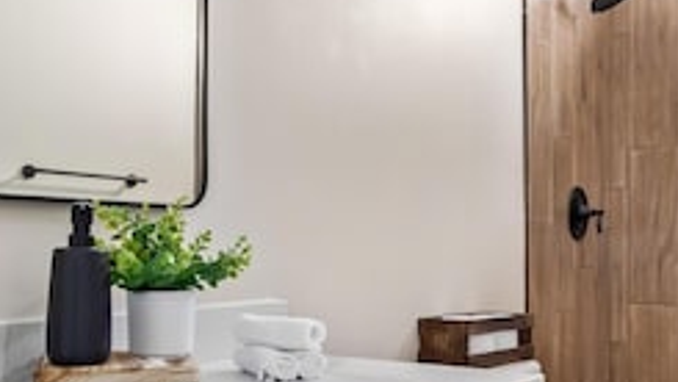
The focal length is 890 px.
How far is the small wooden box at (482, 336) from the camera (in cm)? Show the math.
Edges: (417, 339), (532, 339)
Real span: about 27.7 cm
Span in pixels = 532 - 417 = 115 px
Depth = focal length * real span / span in pixels = 890 * 27.7 / 115 = 214.4 cm
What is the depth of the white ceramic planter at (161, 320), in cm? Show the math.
Edges: (127, 323), (196, 323)
Real span: about 9.8 cm
Span in pixels = 196 - 127 = 69 px
Depth = focal length * real span / span in pixels = 890 * 9.8 / 69 = 126.4 cm
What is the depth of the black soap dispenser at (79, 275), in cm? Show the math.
Edges: (79, 204), (78, 367)
Real span: about 21.4 cm
Span in pixels = sqrt((79 - 78)^2 + (367 - 204)^2) = 163 px
Depth = focal length * real span / span in pixels = 890 * 21.4 / 163 = 116.8 cm
